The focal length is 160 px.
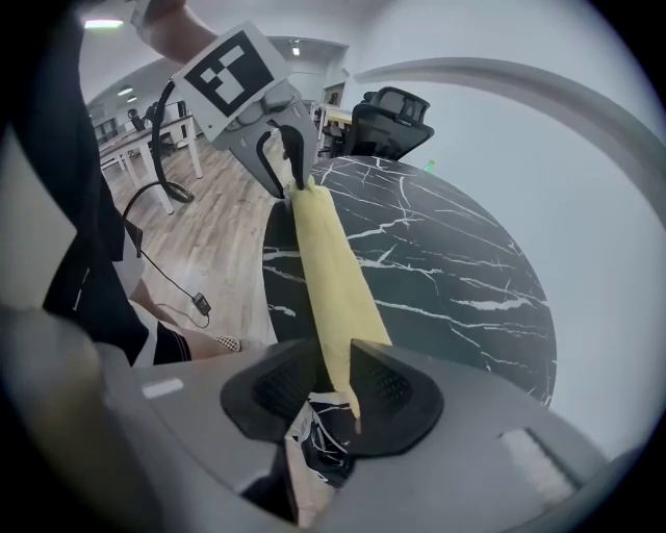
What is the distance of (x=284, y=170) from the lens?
5.922 feet

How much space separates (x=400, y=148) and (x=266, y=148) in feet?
7.835

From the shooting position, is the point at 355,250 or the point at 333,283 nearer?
the point at 333,283

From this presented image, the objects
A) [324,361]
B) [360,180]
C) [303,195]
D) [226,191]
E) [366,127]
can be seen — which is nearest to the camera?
[324,361]

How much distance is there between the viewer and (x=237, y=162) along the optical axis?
1750 millimetres

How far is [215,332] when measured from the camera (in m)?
0.659

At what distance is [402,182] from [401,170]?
115mm

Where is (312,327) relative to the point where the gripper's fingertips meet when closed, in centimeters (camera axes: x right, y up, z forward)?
(-1.3, -0.4, 2.4)

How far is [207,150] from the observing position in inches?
76.90

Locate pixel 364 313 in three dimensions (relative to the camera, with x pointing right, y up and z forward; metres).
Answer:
(0.027, -0.048, 0.140)

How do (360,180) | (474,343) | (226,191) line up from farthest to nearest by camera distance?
(226,191)
(360,180)
(474,343)

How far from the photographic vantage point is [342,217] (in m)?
0.226

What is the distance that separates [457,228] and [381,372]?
1.161 ft

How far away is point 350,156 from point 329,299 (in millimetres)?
436

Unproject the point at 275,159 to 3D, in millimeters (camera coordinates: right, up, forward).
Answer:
(-885, 1499, 1965)

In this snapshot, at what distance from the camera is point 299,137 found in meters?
0.158

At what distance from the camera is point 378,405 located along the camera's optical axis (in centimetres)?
6.7

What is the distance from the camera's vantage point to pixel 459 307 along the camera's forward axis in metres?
0.169

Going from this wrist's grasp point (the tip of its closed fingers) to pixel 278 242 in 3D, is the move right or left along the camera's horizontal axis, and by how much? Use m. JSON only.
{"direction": "left", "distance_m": 0.061}

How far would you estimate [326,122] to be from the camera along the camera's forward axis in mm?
2168

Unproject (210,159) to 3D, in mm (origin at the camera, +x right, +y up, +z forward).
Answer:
(-1895, 1556, 1741)

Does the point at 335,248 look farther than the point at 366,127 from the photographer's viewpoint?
No

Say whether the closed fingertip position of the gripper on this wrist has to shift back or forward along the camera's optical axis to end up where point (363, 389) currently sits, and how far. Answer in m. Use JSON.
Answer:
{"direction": "back", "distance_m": 0.025}

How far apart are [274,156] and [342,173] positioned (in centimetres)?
240.7

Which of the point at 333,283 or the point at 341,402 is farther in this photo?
the point at 333,283

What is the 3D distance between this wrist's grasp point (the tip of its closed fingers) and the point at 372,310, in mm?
60

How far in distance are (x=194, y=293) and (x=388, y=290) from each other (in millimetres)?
1077
